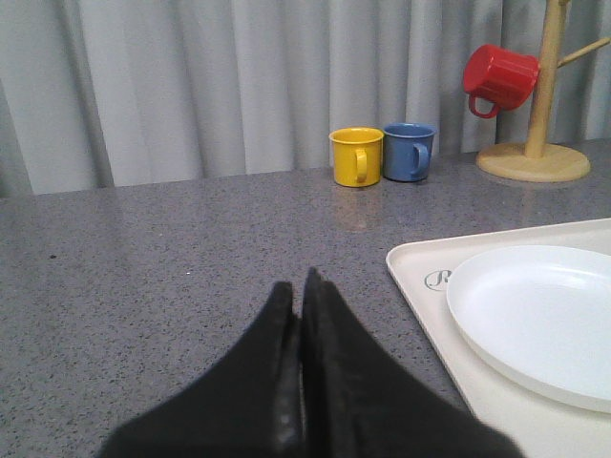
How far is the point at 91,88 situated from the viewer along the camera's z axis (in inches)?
26.12

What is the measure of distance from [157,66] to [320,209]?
0.302 meters

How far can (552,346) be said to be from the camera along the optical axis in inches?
13.54

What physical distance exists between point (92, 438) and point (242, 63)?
20.30 inches

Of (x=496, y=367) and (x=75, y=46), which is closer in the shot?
(x=496, y=367)

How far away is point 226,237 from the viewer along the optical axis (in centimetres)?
54.1

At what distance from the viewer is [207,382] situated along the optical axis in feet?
0.237

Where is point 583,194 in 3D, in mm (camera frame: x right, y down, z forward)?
(352, -17, 599)

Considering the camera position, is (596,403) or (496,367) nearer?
(596,403)

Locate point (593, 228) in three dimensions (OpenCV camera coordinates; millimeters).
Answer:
(304, 22, 500)

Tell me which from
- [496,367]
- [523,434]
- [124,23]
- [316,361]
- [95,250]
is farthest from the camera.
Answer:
[124,23]

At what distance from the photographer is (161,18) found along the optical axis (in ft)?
2.056

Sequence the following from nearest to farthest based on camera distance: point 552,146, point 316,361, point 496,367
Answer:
1. point 316,361
2. point 496,367
3. point 552,146

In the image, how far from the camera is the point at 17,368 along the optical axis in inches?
14.14

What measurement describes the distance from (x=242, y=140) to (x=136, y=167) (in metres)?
0.163

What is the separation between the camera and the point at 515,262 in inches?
17.08

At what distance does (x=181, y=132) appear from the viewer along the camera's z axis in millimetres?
691

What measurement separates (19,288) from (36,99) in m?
0.301

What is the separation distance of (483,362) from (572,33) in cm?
62.4

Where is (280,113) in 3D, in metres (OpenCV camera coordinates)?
(-0.040, -0.144, 0.709)

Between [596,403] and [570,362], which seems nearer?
[596,403]

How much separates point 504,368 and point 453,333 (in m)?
0.057

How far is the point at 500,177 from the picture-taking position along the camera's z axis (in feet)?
2.184
